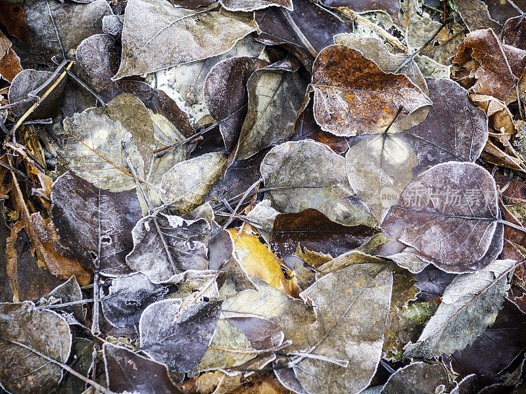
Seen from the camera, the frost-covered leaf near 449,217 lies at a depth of 0.236 m.
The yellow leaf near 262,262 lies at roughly 0.238 m from the camera.
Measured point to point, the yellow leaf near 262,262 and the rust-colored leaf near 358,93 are 0.099 m apart.
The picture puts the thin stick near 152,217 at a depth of 0.229 m.
